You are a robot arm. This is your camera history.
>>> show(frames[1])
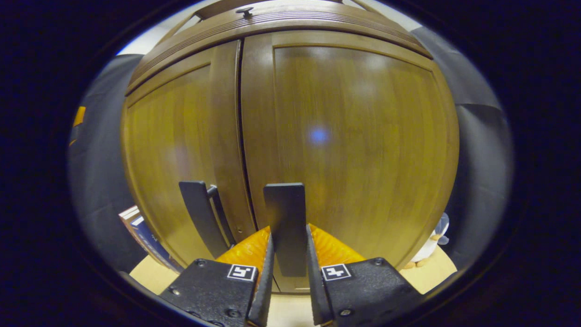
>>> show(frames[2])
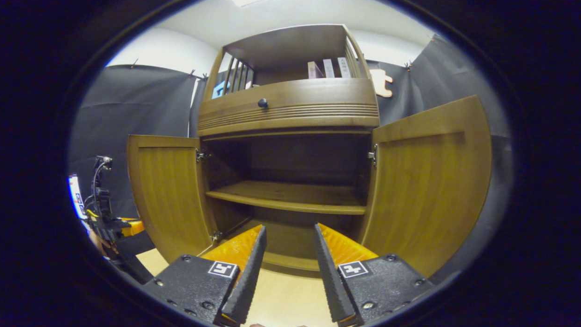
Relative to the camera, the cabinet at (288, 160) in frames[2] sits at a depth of 67.5cm.
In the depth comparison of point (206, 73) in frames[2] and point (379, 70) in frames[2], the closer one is point (379, 70) in frames[2].
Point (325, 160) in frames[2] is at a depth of 63.7cm.
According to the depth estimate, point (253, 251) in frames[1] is 9.3cm from the camera.
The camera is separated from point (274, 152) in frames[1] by 15.4cm.
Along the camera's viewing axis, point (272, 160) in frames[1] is 15.6cm out.
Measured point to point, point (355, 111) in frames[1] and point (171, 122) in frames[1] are 23.3cm apart.
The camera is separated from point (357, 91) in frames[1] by 13.5cm.
